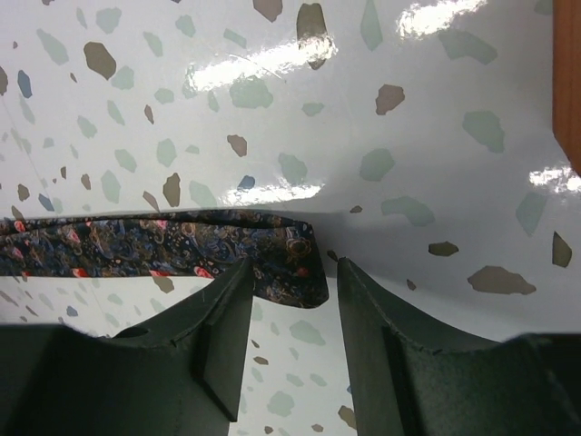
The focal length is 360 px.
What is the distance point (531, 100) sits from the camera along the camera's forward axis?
0.336ft

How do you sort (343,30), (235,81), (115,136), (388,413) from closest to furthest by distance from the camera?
1. (388,413)
2. (343,30)
3. (235,81)
4. (115,136)

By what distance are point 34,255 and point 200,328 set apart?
10.21 inches

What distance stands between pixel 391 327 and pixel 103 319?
276 millimetres

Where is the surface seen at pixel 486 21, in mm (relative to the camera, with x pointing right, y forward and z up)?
(53, 99, 57)

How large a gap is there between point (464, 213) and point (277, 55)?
0.09 metres

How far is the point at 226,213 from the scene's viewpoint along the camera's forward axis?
17.2cm

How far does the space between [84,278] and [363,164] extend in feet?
0.78

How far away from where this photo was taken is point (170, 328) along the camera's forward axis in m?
0.08

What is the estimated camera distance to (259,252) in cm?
15.2

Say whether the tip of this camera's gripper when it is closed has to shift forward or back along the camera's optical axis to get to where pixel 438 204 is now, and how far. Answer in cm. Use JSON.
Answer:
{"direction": "back", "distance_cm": 2.3}

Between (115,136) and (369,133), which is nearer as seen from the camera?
(369,133)

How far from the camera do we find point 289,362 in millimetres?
201

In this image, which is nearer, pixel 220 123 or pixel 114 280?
pixel 220 123

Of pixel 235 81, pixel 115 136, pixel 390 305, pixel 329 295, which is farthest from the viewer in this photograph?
pixel 115 136

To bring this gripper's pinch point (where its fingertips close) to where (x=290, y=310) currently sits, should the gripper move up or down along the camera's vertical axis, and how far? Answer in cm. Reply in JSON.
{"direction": "down", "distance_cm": 2.6}

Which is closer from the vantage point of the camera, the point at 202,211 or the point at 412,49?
the point at 412,49

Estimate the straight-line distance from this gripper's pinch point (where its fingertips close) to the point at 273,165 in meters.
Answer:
0.04

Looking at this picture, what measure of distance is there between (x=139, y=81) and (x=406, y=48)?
0.12 m

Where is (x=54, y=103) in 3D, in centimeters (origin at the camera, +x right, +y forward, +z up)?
(-13.7, 19.9, 6.8)

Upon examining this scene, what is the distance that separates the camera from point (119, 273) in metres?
0.23

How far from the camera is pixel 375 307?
91 millimetres

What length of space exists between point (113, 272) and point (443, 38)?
229 mm

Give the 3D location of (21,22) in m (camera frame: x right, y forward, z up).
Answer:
(-0.144, 0.184, 0.105)

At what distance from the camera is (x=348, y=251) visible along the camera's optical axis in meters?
0.15

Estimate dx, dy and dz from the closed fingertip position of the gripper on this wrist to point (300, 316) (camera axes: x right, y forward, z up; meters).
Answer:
(0.003, 0.032, -0.029)

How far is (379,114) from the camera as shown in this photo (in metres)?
0.12
